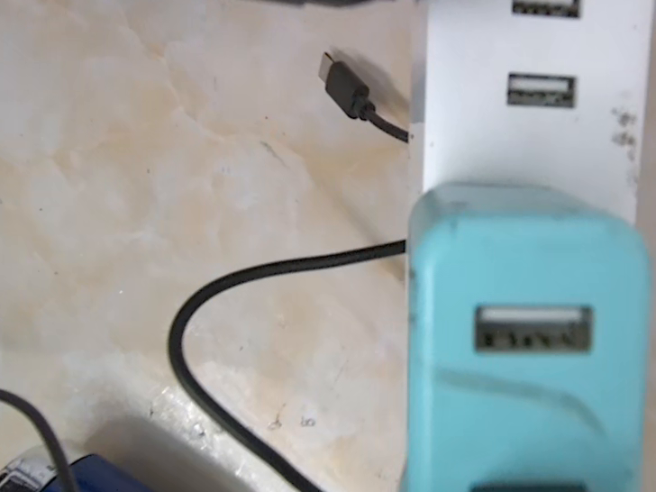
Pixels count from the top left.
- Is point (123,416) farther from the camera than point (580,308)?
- Yes
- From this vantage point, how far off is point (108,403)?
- Approx. 20.6 cm
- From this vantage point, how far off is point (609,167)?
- Approx. 9.5 cm
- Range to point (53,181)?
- Approx. 21.6 cm
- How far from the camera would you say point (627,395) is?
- Approx. 6.8 cm
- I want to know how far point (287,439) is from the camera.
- Approx. 18.9 cm
